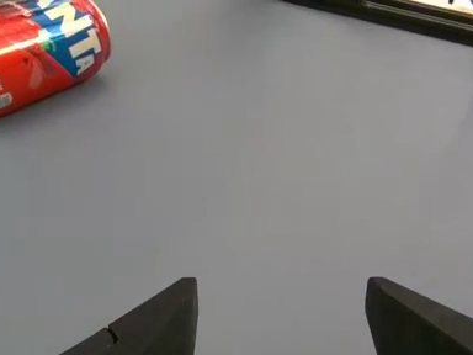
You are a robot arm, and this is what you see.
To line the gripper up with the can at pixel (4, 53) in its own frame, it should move 18 cm left and 7 cm up.
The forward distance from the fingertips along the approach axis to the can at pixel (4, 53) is 20 cm.
